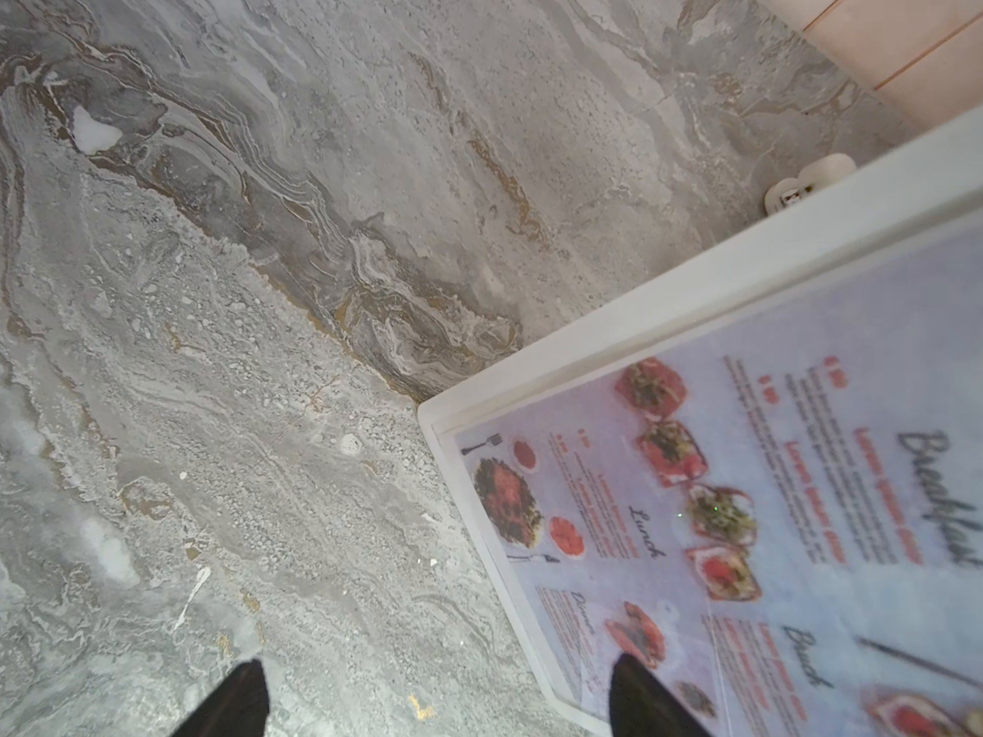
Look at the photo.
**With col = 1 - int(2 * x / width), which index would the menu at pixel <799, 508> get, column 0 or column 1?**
column 0

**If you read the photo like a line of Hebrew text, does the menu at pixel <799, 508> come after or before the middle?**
before

